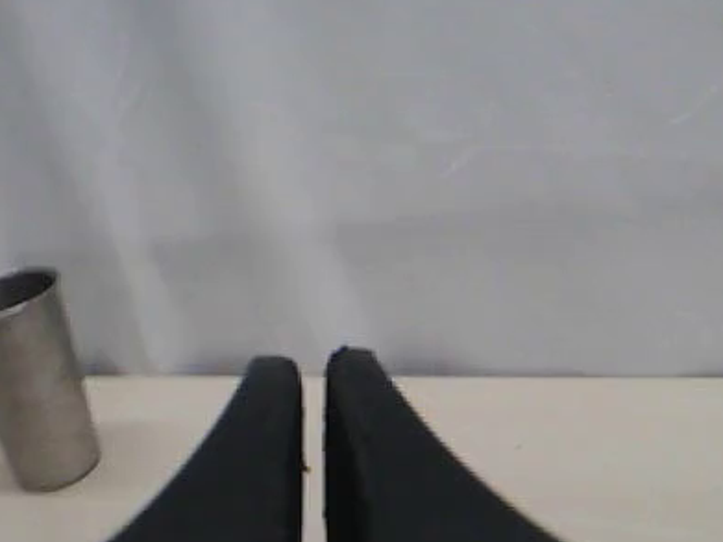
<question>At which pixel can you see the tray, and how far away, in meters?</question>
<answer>No tray in view.</answer>
